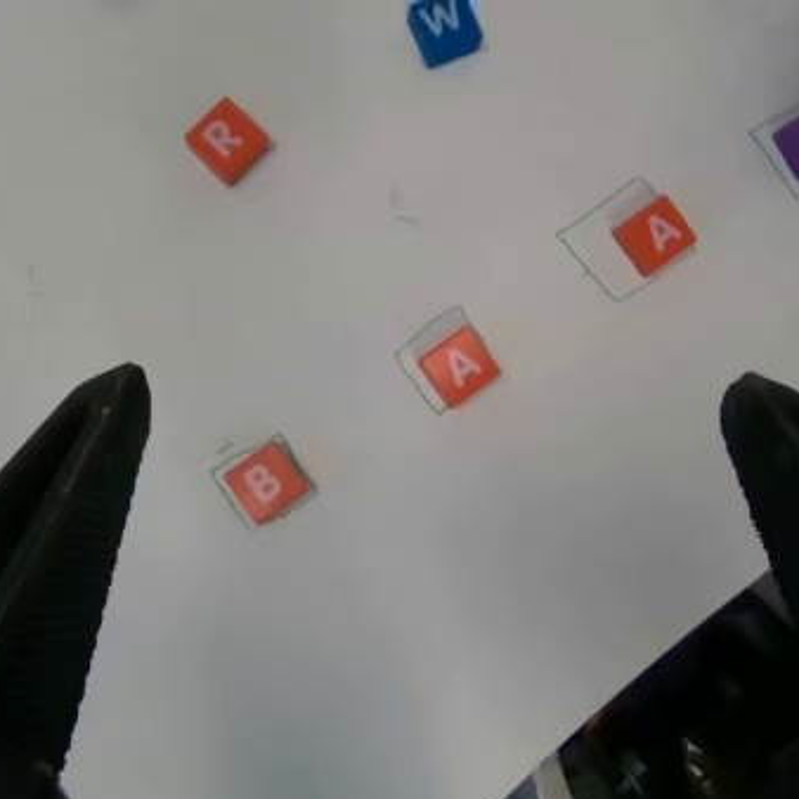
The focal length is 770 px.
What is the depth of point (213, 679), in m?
0.37
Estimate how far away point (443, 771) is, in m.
0.38
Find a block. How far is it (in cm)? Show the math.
Location: (225, 140)
Endpoints: (203, 117), (252, 166)
Size in the image = sqrt((252 - 203)**2 + (166 - 117)**2) = 69 px
True size ~ 3.4 cm
Depth = focal length * true size / size in the image = 770 * 3.4 / 69 = 37.9 cm
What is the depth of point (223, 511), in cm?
38.0
